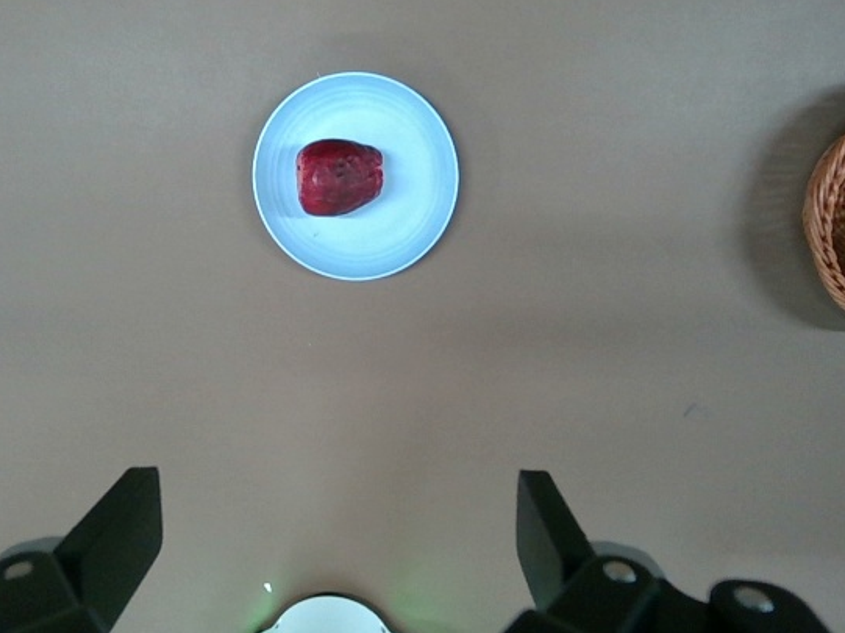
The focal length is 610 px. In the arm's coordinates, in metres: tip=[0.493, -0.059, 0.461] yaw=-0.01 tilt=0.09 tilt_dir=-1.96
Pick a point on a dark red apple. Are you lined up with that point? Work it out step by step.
Dark red apple: pixel (338, 172)
Spot straight below the gripper: (382, 260)
Offset right in the image ≈ -0.037 m
Offset up in the image ≈ 0.088 m
Image right, in the arm's axes = (cos(yaw), sin(yaw)) = (cos(-0.01), sin(-0.01)) = (1.000, -0.010)
Image up, in the arm's axes = (-sin(yaw), cos(yaw)) = (0.010, 1.000)
Move = offset right · image right + offset up · image up = -0.037 · (1.000, -0.010) + 0.088 · (0.010, 1.000) = (-0.036, 0.088) m
Goal = tip + move = (0.493, -0.059) + (-0.036, 0.088) = (0.457, 0.029) m
Distance to move = √((-0.036)² + 0.088²) = 0.095 m
Lined up (within 0.02 m)? 0.095 ≥ 0.02, so no
